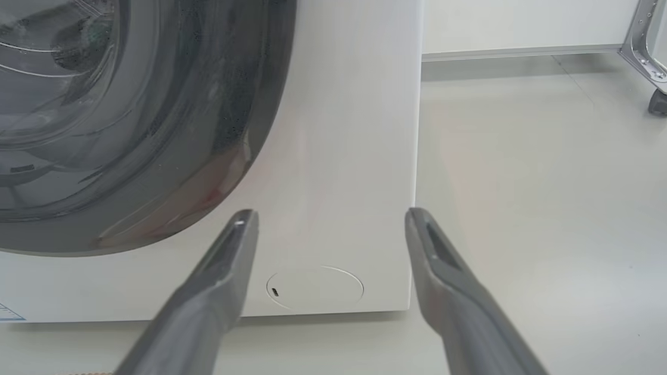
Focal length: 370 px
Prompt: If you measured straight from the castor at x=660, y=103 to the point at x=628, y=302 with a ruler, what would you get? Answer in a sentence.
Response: My estimate is 513 mm.

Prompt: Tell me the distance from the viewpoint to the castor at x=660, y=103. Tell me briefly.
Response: 744 mm or so.

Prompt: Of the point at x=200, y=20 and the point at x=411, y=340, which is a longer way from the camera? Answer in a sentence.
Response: That would be the point at x=411, y=340.

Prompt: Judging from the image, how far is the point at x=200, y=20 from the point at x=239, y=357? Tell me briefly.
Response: About 427 mm apart.

